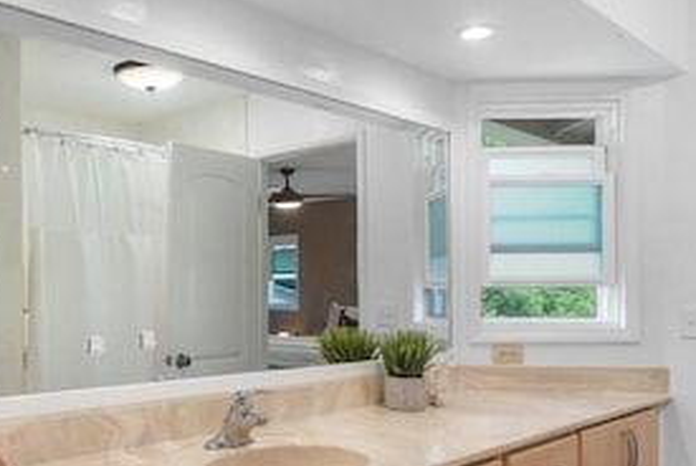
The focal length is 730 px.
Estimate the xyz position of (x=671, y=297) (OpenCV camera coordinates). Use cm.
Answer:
(110, 24, 289)

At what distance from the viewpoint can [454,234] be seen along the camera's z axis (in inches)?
114

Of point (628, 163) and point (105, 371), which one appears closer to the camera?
point (105, 371)

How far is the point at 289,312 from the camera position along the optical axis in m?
2.39

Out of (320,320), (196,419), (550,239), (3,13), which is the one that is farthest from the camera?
(550,239)

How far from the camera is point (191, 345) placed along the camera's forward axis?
2.02 m

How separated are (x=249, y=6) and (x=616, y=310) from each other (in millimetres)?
1800

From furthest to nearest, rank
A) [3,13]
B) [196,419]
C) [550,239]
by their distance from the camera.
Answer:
[550,239]
[196,419]
[3,13]

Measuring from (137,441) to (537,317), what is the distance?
70.5 inches

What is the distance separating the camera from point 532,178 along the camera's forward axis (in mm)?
2980

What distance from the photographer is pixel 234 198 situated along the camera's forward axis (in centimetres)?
227

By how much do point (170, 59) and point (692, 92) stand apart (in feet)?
6.37

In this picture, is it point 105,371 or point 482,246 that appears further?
point 482,246

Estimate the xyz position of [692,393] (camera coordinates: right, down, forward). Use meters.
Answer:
(1.15, 0.57, 2.83)

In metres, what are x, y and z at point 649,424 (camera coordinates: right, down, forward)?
(0.98, 0.66, 2.71)

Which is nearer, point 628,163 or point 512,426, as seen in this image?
point 512,426

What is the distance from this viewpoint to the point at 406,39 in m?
2.44

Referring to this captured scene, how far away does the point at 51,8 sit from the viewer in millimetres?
1521

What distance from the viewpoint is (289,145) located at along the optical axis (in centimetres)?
243

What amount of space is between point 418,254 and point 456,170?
1.13 feet

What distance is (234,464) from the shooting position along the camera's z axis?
168 cm

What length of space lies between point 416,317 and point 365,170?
1.93ft

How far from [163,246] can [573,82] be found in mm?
1740
